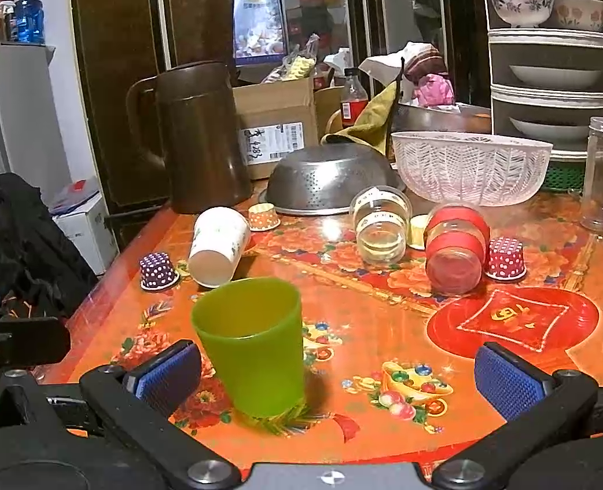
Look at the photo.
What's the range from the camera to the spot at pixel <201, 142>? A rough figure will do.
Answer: 73 cm or so.
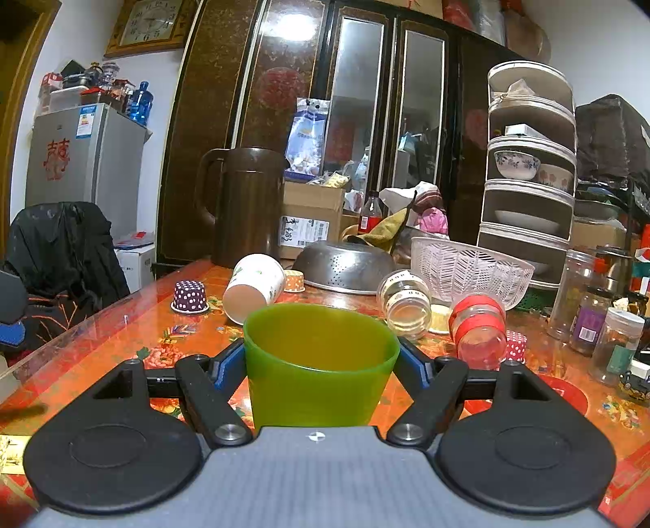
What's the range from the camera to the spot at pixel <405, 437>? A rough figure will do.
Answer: 5 cm or so.
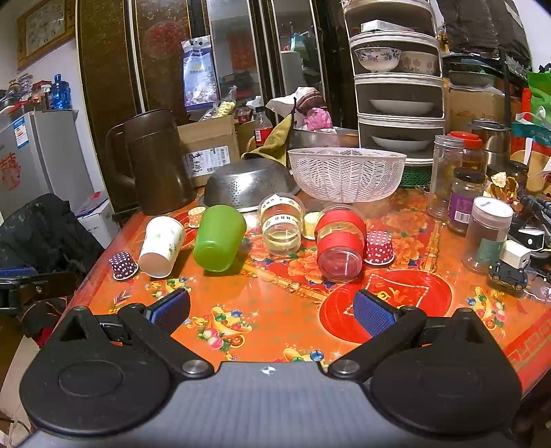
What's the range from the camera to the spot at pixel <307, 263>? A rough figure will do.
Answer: 36 cm or so.
